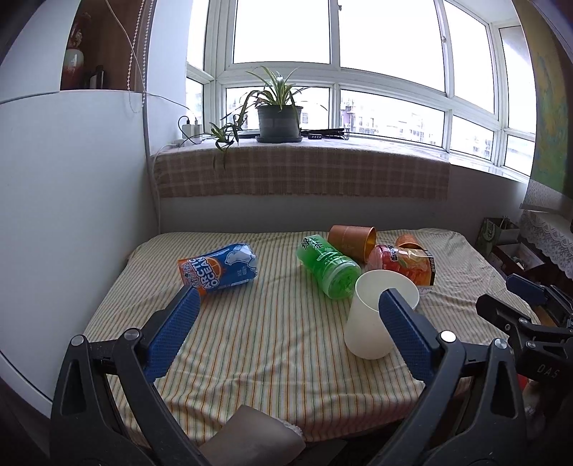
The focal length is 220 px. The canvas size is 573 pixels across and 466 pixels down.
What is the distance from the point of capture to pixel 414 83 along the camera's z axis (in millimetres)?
1074

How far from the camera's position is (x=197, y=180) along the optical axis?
1.844 feet

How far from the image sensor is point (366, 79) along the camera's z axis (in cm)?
105.4

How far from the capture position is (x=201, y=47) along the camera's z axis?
2.802 feet

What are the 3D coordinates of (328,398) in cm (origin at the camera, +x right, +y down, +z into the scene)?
(4.3, 18.1, 17.8)

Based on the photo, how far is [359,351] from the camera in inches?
8.81

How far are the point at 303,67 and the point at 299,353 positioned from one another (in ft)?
4.414

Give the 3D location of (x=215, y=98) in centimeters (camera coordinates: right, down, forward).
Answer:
(-41.2, -73.2, 105.8)

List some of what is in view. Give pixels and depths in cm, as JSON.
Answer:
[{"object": "potted plant", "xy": [279, 118], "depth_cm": 58.9}, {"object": "white cup", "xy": [372, 322], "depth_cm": 19.4}, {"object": "striped cloth", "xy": [269, 340], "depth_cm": 25.7}]

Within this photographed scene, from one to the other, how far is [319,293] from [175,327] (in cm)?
28.5

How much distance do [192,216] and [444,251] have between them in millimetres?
676

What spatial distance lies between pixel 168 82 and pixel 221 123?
62.2cm

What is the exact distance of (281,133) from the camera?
2.006 feet

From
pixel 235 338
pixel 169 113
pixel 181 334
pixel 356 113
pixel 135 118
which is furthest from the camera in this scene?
pixel 356 113

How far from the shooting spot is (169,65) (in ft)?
1.698

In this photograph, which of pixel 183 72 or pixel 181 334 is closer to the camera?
pixel 181 334

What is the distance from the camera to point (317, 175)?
1.869 ft

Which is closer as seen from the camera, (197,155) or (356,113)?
(197,155)
